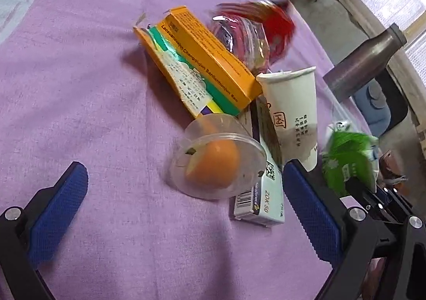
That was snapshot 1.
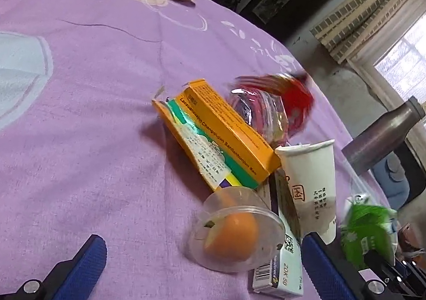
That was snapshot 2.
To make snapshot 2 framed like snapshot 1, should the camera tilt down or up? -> Down.
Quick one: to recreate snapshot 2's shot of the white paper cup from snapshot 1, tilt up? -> Yes.
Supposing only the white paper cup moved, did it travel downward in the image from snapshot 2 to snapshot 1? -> No.
